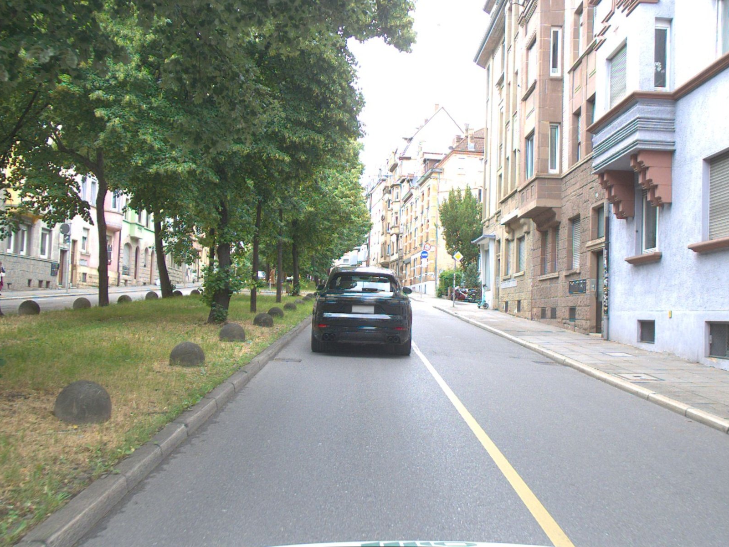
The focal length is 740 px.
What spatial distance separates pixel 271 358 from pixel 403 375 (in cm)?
251

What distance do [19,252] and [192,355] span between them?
33.2 m

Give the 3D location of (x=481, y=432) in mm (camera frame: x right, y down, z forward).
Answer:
(1179, 1522, 7362)

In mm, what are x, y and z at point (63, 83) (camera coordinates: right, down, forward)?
(-2721, -1639, 6695)

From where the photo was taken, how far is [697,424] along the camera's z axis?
28.5 ft

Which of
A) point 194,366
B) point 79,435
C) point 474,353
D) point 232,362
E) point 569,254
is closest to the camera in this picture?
point 79,435

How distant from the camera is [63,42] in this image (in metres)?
6.42

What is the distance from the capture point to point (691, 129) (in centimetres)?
1516

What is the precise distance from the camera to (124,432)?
618 cm

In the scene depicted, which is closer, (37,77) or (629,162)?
(37,77)

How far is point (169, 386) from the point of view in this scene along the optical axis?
8.20 m

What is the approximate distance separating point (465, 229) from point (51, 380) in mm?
52592

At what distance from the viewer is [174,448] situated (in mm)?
6262

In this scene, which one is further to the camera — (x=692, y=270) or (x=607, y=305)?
(x=607, y=305)

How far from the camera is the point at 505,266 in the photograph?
34.9 metres

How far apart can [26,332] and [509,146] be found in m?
23.4

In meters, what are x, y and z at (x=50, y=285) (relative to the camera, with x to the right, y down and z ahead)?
(-18.44, 0.69, 43.68)

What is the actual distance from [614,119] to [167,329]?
444 inches

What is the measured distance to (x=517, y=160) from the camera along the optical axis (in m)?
30.2

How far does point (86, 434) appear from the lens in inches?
240

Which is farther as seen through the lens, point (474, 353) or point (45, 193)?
point (45, 193)

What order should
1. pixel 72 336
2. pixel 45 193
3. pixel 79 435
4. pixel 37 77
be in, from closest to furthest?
pixel 79 435
pixel 37 77
pixel 72 336
pixel 45 193

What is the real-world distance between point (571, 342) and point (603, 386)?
7.18m
